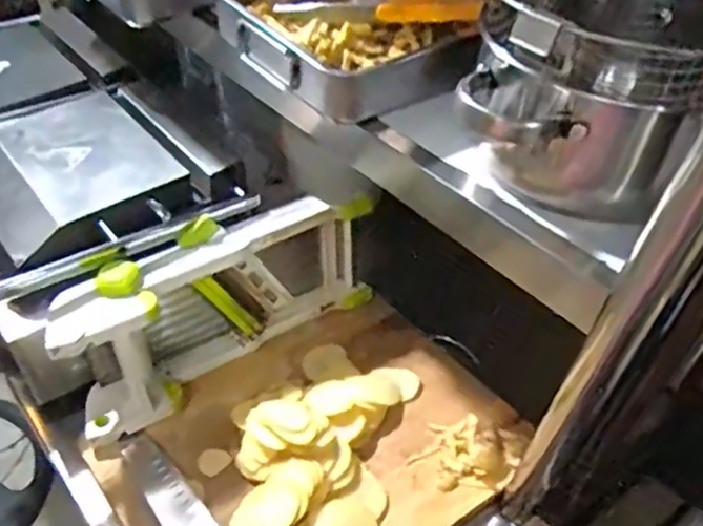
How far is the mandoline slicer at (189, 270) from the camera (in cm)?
71.1
